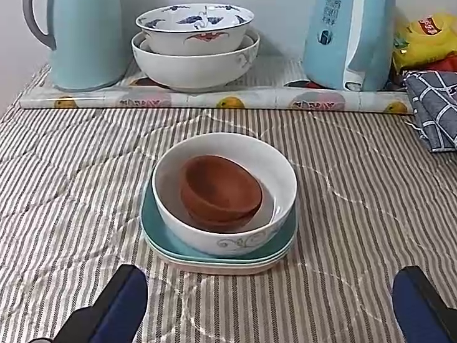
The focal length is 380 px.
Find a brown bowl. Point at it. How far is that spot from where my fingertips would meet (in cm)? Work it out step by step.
Where the fingertips would meet: at (269, 268), depth ≈ 13.1 cm
Brown bowl: at (219, 186), depth ≈ 33.5 cm
Forward = object depth − fingertip depth = 33.5 − 13.1 = 20.4 cm
Right of the fingertips ≈ -4.4 cm
Down from the fingertips ≈ -1.9 cm
Distance = √(forward² + right² + down²) = √(20.4² + (-4.4)² + (-1.9)²) = 21.0 cm
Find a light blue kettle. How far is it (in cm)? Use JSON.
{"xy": [352, 25], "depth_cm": 51.6}
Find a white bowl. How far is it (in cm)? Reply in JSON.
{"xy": [271, 230], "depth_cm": 30.7}
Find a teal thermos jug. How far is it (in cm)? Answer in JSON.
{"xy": [83, 10], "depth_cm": 47.1}
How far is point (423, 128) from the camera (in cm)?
51.9
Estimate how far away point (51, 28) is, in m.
0.478
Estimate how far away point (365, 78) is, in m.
0.559
